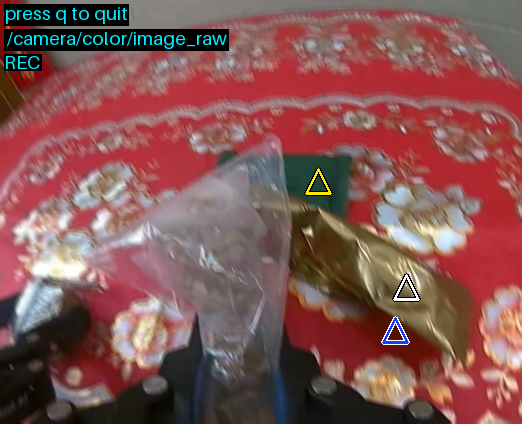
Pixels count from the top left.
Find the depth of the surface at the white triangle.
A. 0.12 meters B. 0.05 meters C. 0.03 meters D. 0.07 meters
A. 0.12 meters
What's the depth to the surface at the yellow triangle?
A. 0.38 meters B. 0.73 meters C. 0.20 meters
C. 0.20 meters
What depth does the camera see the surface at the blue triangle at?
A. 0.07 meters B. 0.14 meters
B. 0.14 meters
